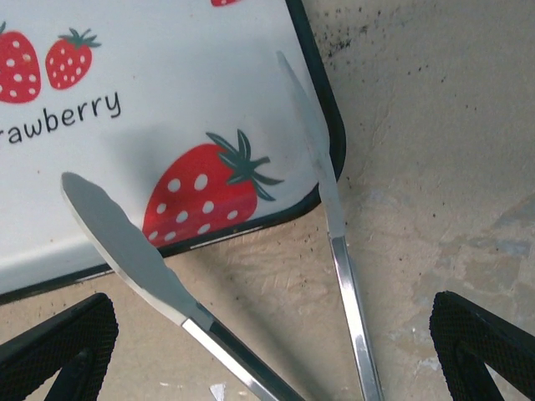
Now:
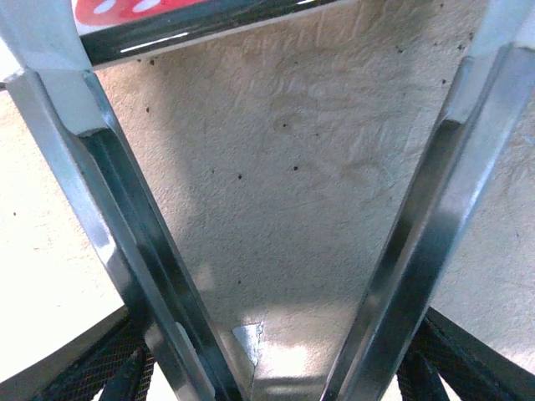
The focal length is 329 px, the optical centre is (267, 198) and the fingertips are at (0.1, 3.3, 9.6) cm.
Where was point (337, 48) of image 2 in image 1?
[252, 243]
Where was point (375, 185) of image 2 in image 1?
[275, 305]
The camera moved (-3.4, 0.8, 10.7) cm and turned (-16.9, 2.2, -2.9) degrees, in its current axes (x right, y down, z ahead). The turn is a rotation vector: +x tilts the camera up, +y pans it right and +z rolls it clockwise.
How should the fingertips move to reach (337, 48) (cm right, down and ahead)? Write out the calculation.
Same point in image 1: (252, 243)
Lens distortion: small
Without the rotation = (252, 243) rotated by (16.9, -2.2, 2.9) degrees = (239, 144)
Parallax in x = 239 - 337 = -98 px
Pixels from centre = 239 - 267 = -28 px
Depth = (focal length * move right - pixels from centre * move ahead) / parallax = (329 * (-3.4) - (-28) * 10.7) / (-98) = (-1118.6 - (-299.6)) / (-98) = -819 / (-98) = 8.4 cm
Right of the camera = (x - centre x) * depth / focal length = (337 - 267) * 8.4 / 329 = 1.8 cm
Down from the camera = (y - centre y) * depth / focal length = (48 - 198) * 8.4 / 329 = -3.8 cm
From the fingertips = (right, down, depth) - fingertips = (1.8, -3.8, 8.4) - (0.1, 3.3, 9.6) = (1.7, -7.1, -1.2) cm
Would closing now pinch that exact spot? no
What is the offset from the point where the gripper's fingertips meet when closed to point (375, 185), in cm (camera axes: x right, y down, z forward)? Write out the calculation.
Same point in image 1: (275, 305)
Lens distortion: small
Without the rotation = (275, 305) rotated by (16.9, -2.2, 2.9) degrees = (259, 204)
Parallax in x = 259 - 375 = -116 px
Pixels from centre = 259 - 267 = -8 px
Depth = (focal length * move right - pixels from centre * move ahead) / parallax = (329 * (-3.4) - (-8) * 10.7) / (-116) = (-1118.6 - (-85.6)) / (-116) = -1033 / (-116) = 8.9 cm
Right of the camera = (x - centre x) * depth / focal length = (375 - 267) * 8.9 / 329 = 2.9 cm
Down from the camera = (y - centre y) * depth / focal length = (185 - 198) * 8.9 / 329 = -0.4 cm
From the fingertips = (right, down, depth) - fingertips = (2.9, -0.4, 8.9) - (0.1, 3.3, 9.6) = (2.8, -3.7, -0.7) cm
Would closing now pinch that exact spot? no
